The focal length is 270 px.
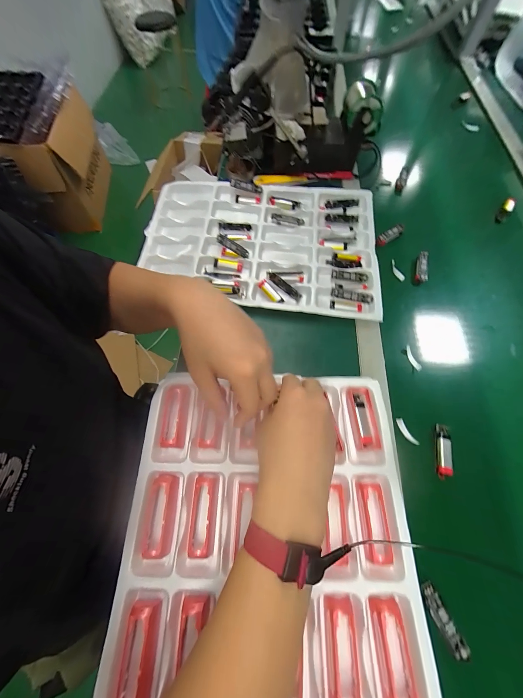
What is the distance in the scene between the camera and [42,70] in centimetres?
131.0

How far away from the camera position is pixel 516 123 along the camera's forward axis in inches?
35.81

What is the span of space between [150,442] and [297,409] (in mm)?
209

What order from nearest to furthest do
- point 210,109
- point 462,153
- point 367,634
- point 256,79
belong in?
point 367,634 < point 256,79 < point 210,109 < point 462,153

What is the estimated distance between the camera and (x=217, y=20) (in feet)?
4.628

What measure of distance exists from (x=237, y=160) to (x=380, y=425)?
0.614 metres

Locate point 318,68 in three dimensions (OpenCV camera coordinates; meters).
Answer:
(0.168, -0.834, 0.779)

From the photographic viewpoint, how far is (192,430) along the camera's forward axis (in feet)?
1.144

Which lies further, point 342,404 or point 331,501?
point 342,404

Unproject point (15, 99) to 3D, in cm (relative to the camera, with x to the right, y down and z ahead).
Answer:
(-111.7, -113.5, 118.7)

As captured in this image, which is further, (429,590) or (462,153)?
(462,153)

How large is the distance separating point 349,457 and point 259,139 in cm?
65.1

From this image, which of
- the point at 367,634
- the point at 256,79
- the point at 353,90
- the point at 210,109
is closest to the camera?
the point at 367,634

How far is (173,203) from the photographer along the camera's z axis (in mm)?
583

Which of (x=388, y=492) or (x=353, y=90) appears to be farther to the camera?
(x=353, y=90)

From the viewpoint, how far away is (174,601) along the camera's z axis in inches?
10.88

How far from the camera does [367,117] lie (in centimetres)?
53.1

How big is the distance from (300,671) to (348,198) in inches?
27.93

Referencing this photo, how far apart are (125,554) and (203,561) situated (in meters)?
0.087

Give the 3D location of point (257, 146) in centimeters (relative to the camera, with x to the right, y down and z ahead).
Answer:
(-1.0, -46.0, 59.7)

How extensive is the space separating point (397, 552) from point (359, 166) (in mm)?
736

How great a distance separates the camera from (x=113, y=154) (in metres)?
2.014

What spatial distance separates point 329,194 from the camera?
0.567 metres
